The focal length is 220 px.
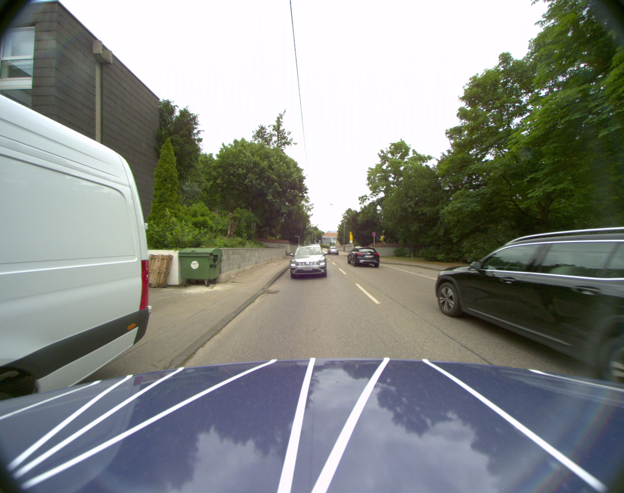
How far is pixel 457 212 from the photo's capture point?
14.4 m

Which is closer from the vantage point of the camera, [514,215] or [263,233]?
[514,215]

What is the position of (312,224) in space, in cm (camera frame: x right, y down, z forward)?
(-14, -550, 4902)

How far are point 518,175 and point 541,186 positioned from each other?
1239 millimetres

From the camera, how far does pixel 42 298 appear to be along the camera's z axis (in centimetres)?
163

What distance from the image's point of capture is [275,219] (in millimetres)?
28411

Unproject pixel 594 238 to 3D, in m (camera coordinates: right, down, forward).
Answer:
(12.81, -0.48, 9.98)

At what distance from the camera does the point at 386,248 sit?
104 ft

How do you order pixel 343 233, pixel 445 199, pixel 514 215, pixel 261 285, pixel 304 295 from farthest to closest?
1. pixel 343 233
2. pixel 445 199
3. pixel 514 215
4. pixel 261 285
5. pixel 304 295

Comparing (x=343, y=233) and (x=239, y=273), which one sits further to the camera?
(x=343, y=233)

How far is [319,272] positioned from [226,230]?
35.7ft

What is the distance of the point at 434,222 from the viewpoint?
22344 mm

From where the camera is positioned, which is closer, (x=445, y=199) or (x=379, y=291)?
(x=379, y=291)

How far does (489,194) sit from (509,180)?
198cm

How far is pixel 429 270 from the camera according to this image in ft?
50.6

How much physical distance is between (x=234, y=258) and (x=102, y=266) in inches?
342

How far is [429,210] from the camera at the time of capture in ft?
61.7

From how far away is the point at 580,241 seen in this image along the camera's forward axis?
34.9 feet

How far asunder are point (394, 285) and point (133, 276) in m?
8.51

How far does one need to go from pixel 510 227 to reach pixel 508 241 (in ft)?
9.17

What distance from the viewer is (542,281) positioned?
276 cm

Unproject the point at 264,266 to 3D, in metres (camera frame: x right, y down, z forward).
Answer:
(-3.55, 1.27, 15.89)

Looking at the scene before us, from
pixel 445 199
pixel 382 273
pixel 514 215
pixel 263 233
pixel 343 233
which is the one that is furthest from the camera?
pixel 343 233
